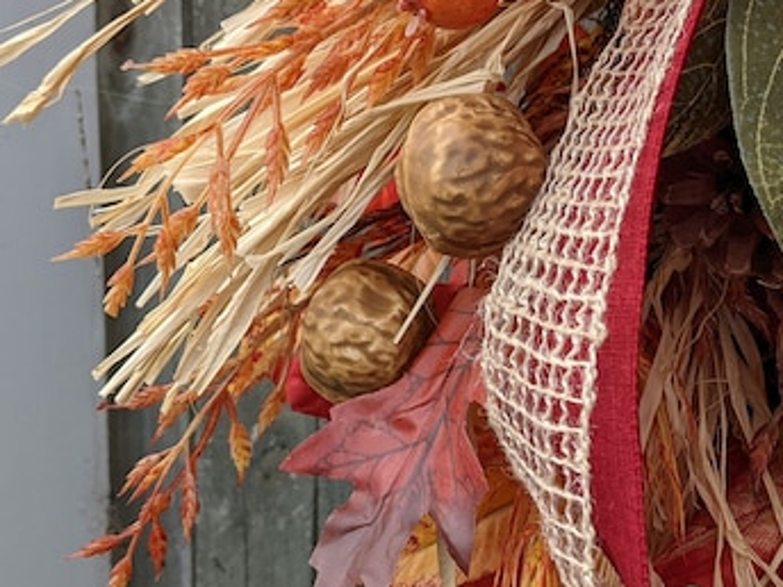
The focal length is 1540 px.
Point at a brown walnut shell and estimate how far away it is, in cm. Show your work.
Location: (470, 174)
Opposite edges: (454, 255), (483, 94)
Size in pixels = √((483 - 454)² + (255 - 94)²) = 164 px
Real size ≈ 4.1 cm
Distance = focal length × real size / size in pixels = 1540 × 4.1 / 164 = 38.5 cm
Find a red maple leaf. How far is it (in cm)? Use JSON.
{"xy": [397, 467], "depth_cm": 41.5}
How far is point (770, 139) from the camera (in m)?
0.351
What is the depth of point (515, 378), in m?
0.368
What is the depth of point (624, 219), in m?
0.349
